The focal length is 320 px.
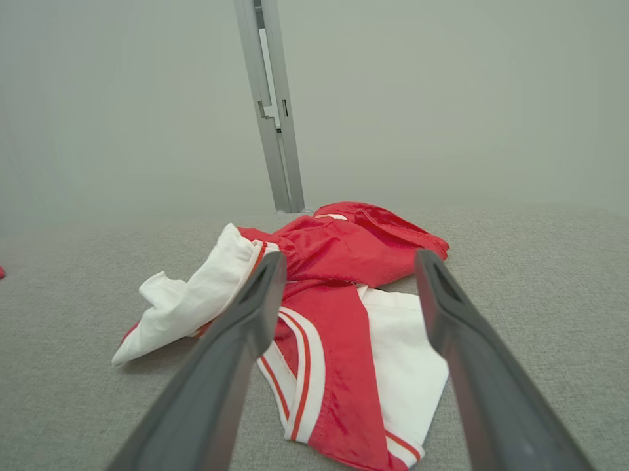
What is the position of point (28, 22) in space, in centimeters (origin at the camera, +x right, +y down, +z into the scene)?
(-61.4, -45.8, 69.8)

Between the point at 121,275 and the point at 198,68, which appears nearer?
the point at 121,275

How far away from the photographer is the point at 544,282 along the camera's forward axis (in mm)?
296

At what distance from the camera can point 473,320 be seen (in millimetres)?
76

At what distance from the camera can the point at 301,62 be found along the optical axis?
0.664m

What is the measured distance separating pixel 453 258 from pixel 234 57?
609 mm

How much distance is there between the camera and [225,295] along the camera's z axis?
23.6 cm

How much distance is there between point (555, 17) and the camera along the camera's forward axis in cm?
55.9

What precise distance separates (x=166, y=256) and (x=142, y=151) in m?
0.510

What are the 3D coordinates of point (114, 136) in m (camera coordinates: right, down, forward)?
(-0.477, -0.238, 0.799)

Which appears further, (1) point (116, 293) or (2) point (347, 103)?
(2) point (347, 103)

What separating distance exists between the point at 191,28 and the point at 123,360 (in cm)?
66.8

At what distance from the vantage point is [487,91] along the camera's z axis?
637mm

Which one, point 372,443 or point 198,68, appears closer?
point 372,443

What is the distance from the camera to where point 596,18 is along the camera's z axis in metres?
0.549

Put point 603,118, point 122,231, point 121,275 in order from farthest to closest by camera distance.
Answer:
point 603,118 → point 122,231 → point 121,275

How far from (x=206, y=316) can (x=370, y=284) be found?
0.446 ft

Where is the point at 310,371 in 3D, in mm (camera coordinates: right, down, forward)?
(-3, 89, 212)

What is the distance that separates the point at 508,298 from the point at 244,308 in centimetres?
27.8

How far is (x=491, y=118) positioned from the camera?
0.660 m

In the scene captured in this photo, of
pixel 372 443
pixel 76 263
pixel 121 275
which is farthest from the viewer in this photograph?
pixel 76 263

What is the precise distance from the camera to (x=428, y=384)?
0.219 meters

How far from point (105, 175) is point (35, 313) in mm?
610
